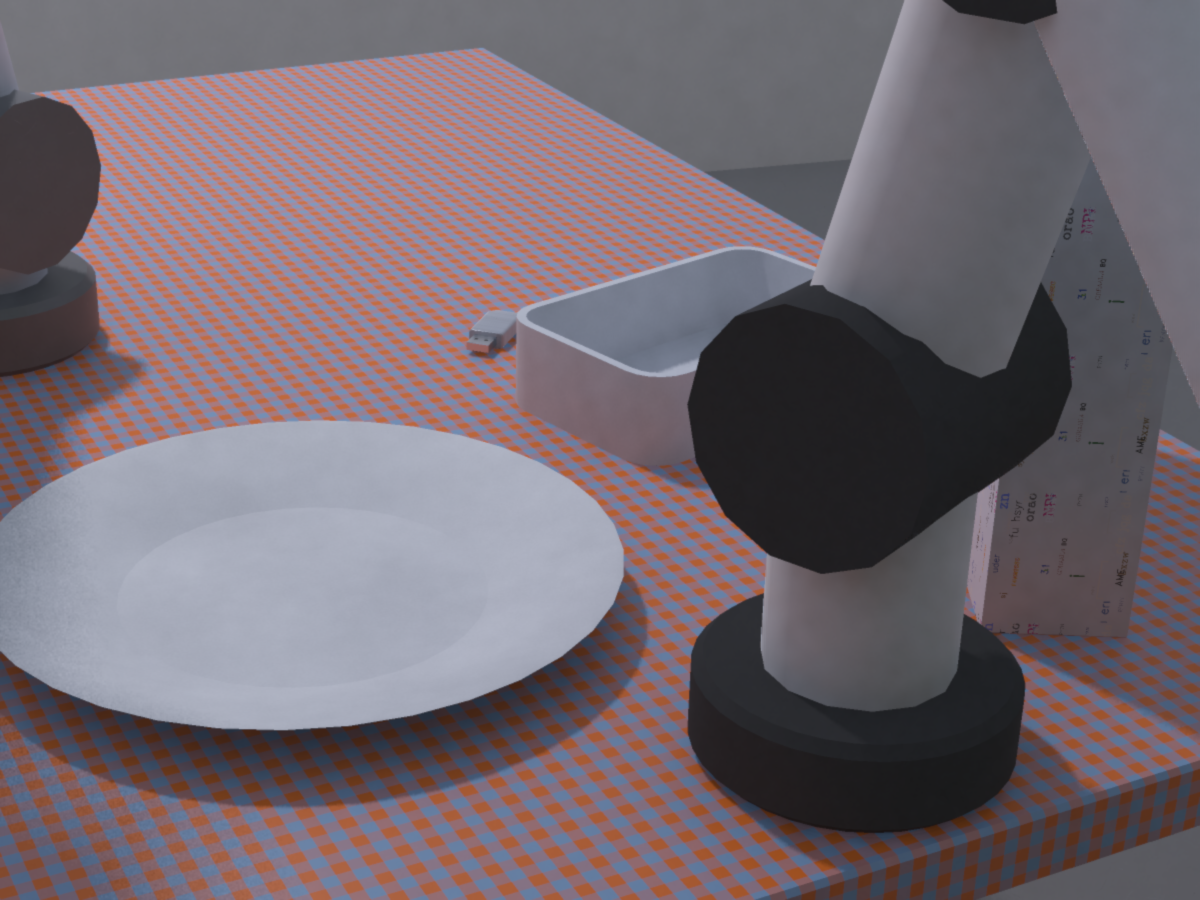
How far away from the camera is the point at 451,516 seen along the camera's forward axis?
87.4 cm

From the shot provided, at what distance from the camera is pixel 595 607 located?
782mm

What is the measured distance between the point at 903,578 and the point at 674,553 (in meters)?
0.204

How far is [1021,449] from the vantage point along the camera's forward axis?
26.76 inches

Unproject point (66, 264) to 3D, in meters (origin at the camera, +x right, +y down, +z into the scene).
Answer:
(-0.273, -0.095, 1.056)

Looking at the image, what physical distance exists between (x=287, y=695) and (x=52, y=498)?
0.566ft

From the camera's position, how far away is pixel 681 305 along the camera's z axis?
106.6 centimetres

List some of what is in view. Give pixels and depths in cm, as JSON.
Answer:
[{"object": "plate", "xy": [301, 574], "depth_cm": 83.1}]

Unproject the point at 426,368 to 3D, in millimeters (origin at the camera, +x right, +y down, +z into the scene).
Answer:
(-87, -41, 1036)

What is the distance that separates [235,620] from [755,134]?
2723 millimetres

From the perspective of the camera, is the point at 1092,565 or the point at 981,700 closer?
the point at 981,700

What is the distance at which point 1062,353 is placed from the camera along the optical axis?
0.683m

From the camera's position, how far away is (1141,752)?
0.738m

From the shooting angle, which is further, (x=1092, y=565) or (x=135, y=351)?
(x=135, y=351)

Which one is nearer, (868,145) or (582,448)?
(868,145)

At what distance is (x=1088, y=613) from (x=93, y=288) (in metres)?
0.527

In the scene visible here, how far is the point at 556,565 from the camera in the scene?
82.5cm

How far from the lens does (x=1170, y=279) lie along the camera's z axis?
1.713ft
